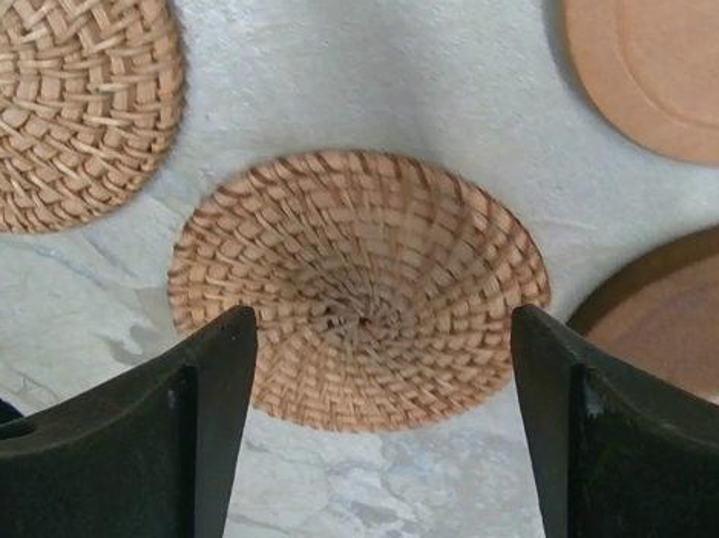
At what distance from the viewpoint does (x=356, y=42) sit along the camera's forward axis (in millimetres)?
129

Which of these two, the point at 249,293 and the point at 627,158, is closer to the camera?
the point at 627,158

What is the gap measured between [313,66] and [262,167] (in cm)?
2.7

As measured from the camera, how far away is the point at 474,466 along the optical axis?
228 millimetres

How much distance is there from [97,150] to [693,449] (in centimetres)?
13.5

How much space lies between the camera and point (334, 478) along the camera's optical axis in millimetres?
238

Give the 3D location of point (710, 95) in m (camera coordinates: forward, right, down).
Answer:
(0.125, 0.076, -0.038)

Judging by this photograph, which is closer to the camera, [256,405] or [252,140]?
[252,140]

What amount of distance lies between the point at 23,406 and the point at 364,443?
0.398 ft

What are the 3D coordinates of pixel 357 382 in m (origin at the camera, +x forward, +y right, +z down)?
(0.191, 0.000, 0.036)

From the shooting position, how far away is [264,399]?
0.652 ft

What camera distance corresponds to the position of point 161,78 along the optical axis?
132mm

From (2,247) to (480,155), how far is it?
13.4 centimetres

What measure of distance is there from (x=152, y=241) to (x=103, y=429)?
3.86 inches

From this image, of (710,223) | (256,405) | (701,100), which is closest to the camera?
(701,100)

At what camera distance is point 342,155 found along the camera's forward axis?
0.144 metres

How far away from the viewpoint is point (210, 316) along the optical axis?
0.576ft

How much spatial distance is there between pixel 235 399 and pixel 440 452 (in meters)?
0.117

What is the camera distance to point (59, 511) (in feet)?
0.206

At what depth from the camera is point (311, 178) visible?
145 mm

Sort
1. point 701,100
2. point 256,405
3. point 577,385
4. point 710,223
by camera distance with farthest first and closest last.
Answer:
point 256,405
point 710,223
point 701,100
point 577,385

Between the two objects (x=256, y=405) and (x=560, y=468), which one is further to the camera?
(x=256, y=405)

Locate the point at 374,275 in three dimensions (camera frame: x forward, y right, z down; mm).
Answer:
(163, 4, 2)
